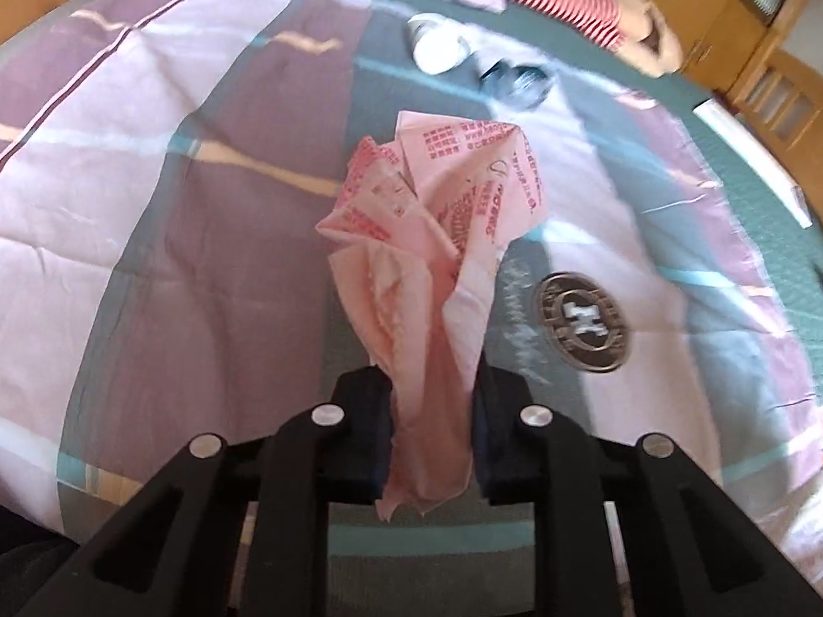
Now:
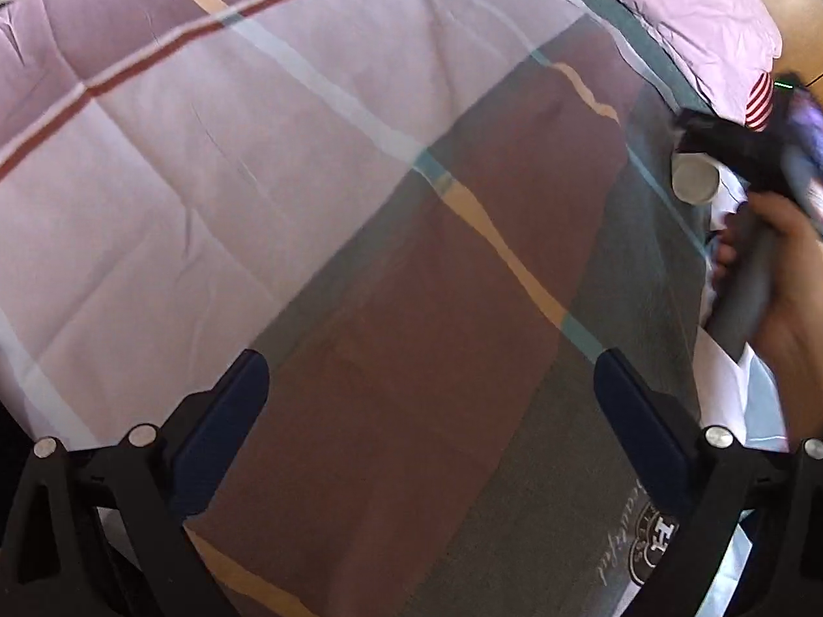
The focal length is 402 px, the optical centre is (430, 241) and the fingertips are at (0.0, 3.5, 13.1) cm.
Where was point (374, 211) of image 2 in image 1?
[154, 189]
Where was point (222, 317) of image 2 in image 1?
[78, 300]
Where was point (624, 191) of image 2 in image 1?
[363, 89]
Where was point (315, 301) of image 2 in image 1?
[131, 259]
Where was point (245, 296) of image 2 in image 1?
[87, 279]
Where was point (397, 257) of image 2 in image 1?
[174, 206]
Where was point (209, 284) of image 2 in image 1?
[64, 285]
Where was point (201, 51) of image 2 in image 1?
[15, 162]
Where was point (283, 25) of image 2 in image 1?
[61, 120]
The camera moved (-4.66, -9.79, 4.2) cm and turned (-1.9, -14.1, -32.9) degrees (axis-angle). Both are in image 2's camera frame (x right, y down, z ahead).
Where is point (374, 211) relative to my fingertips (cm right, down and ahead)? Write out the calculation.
Same point in image 1: (154, 189)
Lens distortion: too large to triangulate
Depth ≈ 19.0 cm
Right of the camera = (x - centre x) · depth / focal length = (374 - 430) · 19.0 / 402 = -2.6 cm
Down from the camera = (y - centre y) · depth / focal length = (211 - 241) · 19.0 / 402 = -1.4 cm
Offset = (right, down, depth) - fingertips = (-2.6, -1.4, 19.0) - (0.0, 3.5, 13.1) = (-2.6, -4.9, 5.9) cm
Between the fingers? no
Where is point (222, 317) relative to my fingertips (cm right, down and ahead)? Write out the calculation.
Same point in image 1: (78, 300)
Lens distortion: too large to triangulate
Depth ≈ 14.2 cm
Right of the camera ≈ -8.2 cm
Down from the camera ≈ 3.0 cm
Offset = (right, down, depth) - fingertips = (-8.2, 3.0, 14.2) - (0.0, 3.5, 13.1) = (-8.2, -0.5, 1.1) cm
Between the fingers? no
